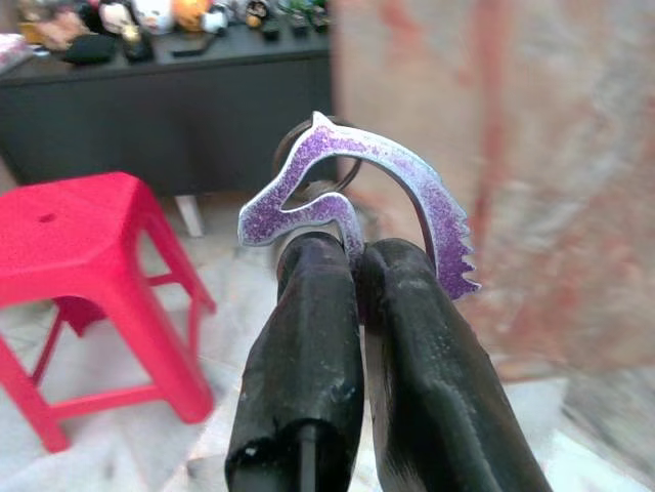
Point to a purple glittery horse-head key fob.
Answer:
(358, 169)

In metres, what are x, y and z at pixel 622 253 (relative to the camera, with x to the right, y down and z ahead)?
(0.359, 0.018, 0.474)

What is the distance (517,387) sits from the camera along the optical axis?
2.801 feet

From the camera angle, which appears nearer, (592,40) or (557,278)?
(592,40)

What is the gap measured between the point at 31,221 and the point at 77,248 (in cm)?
13.5

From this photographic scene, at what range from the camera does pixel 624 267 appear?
487 millimetres

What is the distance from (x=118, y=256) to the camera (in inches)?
24.05

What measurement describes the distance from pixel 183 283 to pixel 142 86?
44.6 centimetres

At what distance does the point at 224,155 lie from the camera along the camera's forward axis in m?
1.011

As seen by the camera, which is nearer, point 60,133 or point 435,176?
point 435,176

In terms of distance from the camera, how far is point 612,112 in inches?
14.62

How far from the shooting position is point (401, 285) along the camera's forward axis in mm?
70

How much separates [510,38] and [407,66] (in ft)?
0.278

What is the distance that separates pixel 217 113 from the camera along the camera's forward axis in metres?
0.940

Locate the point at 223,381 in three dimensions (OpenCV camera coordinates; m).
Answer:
(-0.210, 0.317, 0.908)

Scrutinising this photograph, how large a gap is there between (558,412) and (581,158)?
636 millimetres

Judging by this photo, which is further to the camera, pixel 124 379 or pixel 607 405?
pixel 124 379

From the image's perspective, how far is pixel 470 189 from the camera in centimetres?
40.9
